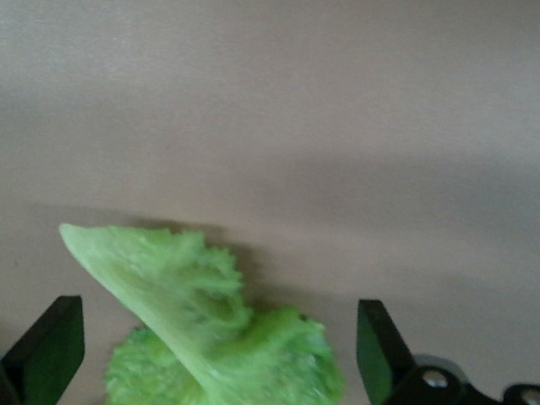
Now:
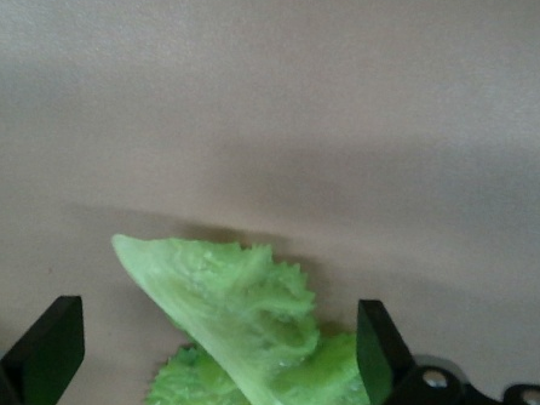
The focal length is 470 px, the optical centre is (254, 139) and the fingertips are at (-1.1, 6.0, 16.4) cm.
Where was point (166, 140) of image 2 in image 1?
[115, 144]
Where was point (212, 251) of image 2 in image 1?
[146, 236]
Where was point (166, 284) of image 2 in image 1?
[107, 266]
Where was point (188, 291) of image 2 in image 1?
[126, 271]
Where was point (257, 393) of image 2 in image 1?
[194, 363]
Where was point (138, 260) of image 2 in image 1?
[82, 245]
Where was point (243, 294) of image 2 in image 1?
[177, 274]
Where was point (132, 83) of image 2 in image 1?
[84, 96]
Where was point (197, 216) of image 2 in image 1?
[146, 210]
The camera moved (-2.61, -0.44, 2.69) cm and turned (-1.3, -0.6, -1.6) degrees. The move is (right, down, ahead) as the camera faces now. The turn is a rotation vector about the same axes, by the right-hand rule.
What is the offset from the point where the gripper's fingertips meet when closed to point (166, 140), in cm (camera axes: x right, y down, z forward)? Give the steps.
Match in image 1: (115, 144)
Lens distortion: small
Corrected for the turn = (115, 144) rotated by (1.3, 0.6, 1.6) degrees = (120, 130)
Parallax in x = 120 − 166 = -46 px
Pixels from centre = 120 − 254 = -134 px
Depth = (focal length × move right − pixels from centre × move ahead) / parallax = (470 × (-2.61) − (-134) × 2.69) / (-46) = (-1226.7 − (-360.46)) / (-46) = -866.24 / (-46) = 18.8 cm
Right of the camera = (x − centre x) × depth / focal length = (166 − 254) × 18.8 / 470 = -3.5 cm
Down from the camera = (y − centre y) × depth / focal length = (140 − 139) × 18.8 / 470 = 0.0 cm
From the fingertips = (right, down, depth) − fingertips = (-3.5, 0.0, 18.8) − (-1.1, 6.0, 16.4) = (-2.4, -6.0, 2.4) cm
Between the fingers? no
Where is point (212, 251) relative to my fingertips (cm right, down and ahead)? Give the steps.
Match in image 1: (146, 236)
Lens distortion: small
Corrected for the turn = (146, 236) rotated by (1.3, 0.6, 1.6) degrees = (149, 222)
Parallax in x = 149 − 212 = -63 px
Pixels from centre = 149 − 254 = -105 px
Depth = (focal length × move right − pixels from centre × move ahead) / parallax = (470 × (-2.61) − (-105) × 2.69) / (-63) = (-1226.7 − (-282.45)) / (-63) = -944.25 / (-63) = 15.0 cm
Right of the camera = (x − centre x) × depth / focal length = (212 − 254) × 15.0 / 470 = -1.3 cm
Down from the camera = (y − centre y) × depth / focal length = (251 − 139) × 15.0 / 470 = 3.6 cm
From the fingertips = (right, down, depth) − fingertips = (-1.3, 3.6, 15.0) − (-1.1, 6.0, 16.4) = (-0.2, -2.4, -1.4) cm
Between the fingers? no
